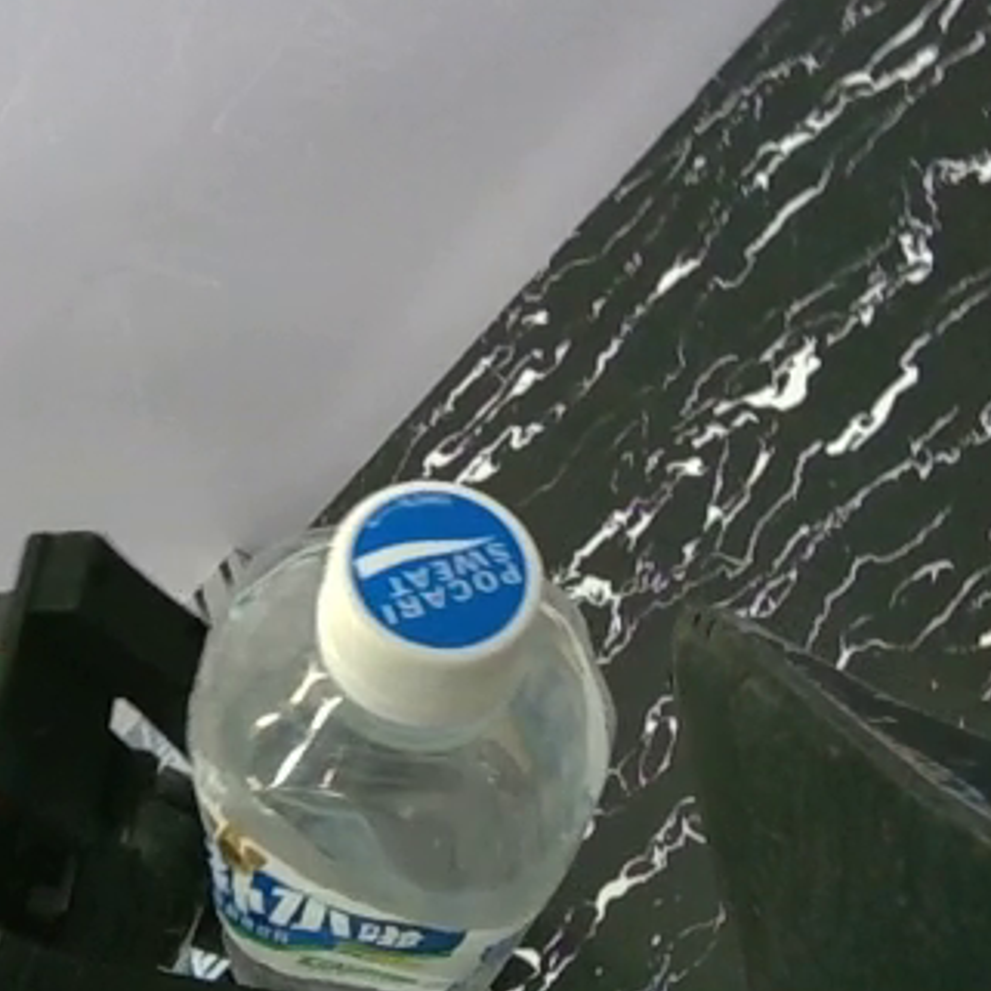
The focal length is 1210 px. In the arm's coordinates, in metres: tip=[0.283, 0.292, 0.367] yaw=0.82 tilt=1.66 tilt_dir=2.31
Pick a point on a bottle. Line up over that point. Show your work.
Bottle: at (399, 702)
Where the gripper would land: (397, 686)
Gap right in the image ≈ -0.005 m
Gap up in the image ≈ 0.004 m
Image right, in the arm's axes = (cos(yaw), sin(yaw)) = (cos(0.82), sin(0.82)) = (0.682, 0.731)
Image up, in the arm's axes = (-sin(yaw), cos(yaw)) = (-0.731, 0.682)
Move = gap right × image right + gap up × image up = -0.005 × (0.682, 0.731) + 0.004 × (-0.731, 0.682) = (-0.006, -0.001) m
Goal = tip + move = (0.283, 0.292) + (-0.006, -0.001) = (0.277, 0.291) m
Length of the move = √((-0.006)² + (-0.001)²) = 0.006 m
Lined up already (within 0.02 m)? 0.006 < 0.02, so yes
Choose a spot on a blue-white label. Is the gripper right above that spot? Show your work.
Blue-white label: at (439, 563)
Where the gripper would land: (397, 686)
Gap right in the image ≈ 0.009 m
Gap up in the image ≈ 0.015 m
Image right, in the arm's axes = (cos(yaw), sin(yaw)) = (cos(0.82), sin(0.82)) = (0.682, 0.731)
Image up, in the arm's axes = (-sin(yaw), cos(yaw)) = (-0.731, 0.682)
Move = gap right × image right + gap up × image up = 0.009 × (0.682, 0.731) + 0.015 × (-0.731, 0.682) = (-0.005, 0.017) m
Goal = tip + move = (0.283, 0.292) + (-0.005, 0.017) = (0.278, 0.309) m
Length of the move = √((-0.005)² + 0.017²) = 0.018 m
Lined up (within 0.02 m)? 0.018 < 0.02, so yes
